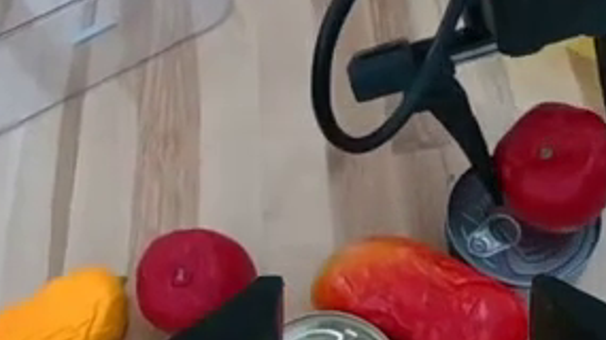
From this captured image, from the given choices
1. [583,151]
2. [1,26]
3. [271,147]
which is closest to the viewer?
[583,151]

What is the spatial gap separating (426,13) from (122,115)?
23.9 centimetres

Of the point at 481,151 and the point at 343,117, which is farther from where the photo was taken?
the point at 343,117

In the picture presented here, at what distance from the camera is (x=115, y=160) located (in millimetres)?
496

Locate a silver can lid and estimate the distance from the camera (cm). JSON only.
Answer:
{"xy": [522, 245], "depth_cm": 37.8}

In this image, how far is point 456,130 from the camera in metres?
0.35

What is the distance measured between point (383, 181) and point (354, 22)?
0.471ft

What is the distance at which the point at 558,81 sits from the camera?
0.47 metres

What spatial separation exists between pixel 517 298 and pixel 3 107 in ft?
1.25

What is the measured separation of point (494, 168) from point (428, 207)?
0.268 feet

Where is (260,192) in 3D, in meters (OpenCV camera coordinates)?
(-0.027, 0.015, 0.461)

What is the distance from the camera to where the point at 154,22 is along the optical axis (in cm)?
52.2

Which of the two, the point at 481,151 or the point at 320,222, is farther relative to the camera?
the point at 320,222

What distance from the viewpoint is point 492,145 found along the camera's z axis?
0.45 m

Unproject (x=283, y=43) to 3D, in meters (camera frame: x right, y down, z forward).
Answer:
(-0.014, -0.095, 0.528)

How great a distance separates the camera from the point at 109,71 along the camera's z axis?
21.06 inches

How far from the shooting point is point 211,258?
0.38 m

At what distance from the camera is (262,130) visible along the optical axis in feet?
1.60
